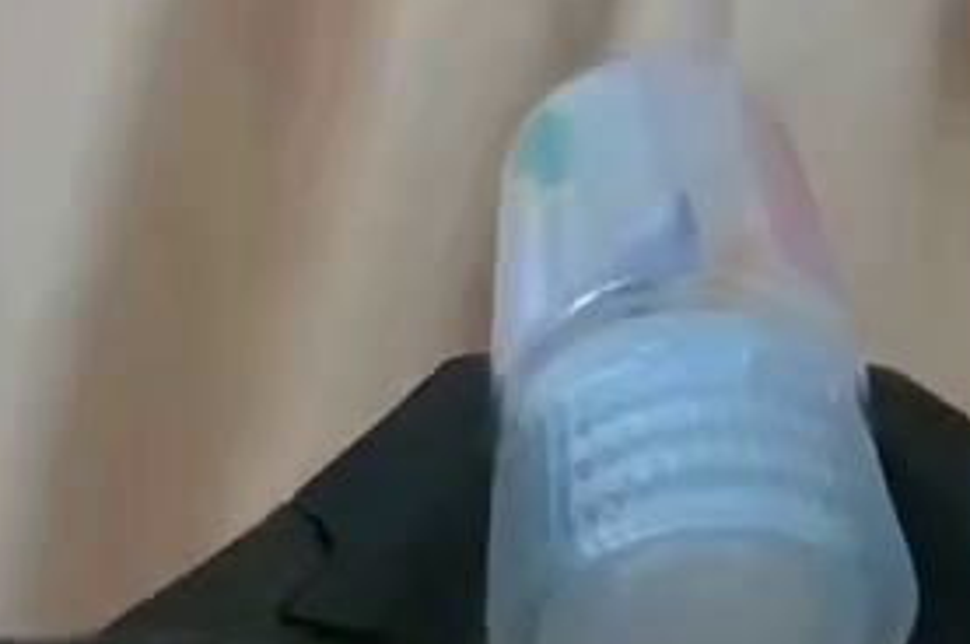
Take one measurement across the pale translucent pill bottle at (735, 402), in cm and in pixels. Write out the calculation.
True size ~ 2.9 cm
Opposite edges: (502, 402), (863, 402)
Size in pixels = 863 - 502 = 361 px
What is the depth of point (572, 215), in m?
0.105
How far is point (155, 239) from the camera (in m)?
0.208
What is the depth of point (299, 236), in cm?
20.7
